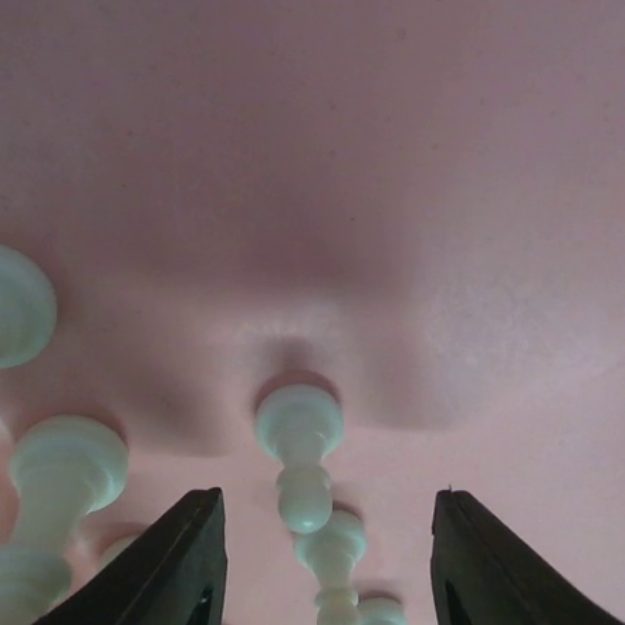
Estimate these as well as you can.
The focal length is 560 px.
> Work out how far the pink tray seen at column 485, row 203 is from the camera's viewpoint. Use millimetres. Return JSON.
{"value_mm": 83}
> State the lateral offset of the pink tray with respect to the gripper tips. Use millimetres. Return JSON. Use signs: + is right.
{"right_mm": 23}
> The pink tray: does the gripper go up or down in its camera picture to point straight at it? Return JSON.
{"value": "up"}
